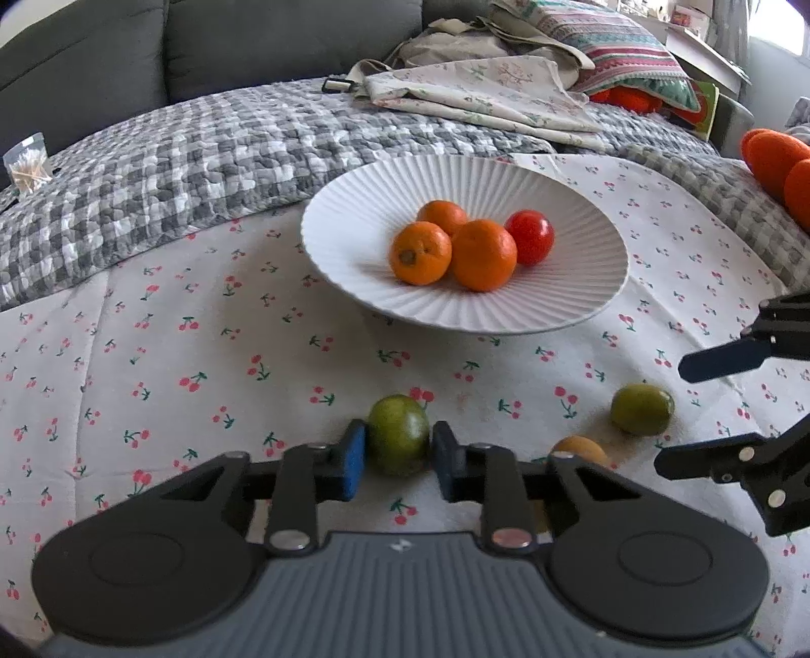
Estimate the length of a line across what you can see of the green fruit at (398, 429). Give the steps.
Physical size ~ 3.3 cm
Opposite edges: (398, 394), (398, 476)
Size in the image = 476 - 394 = 82 px
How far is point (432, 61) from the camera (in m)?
0.509
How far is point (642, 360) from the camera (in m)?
0.196
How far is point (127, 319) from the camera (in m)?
0.220
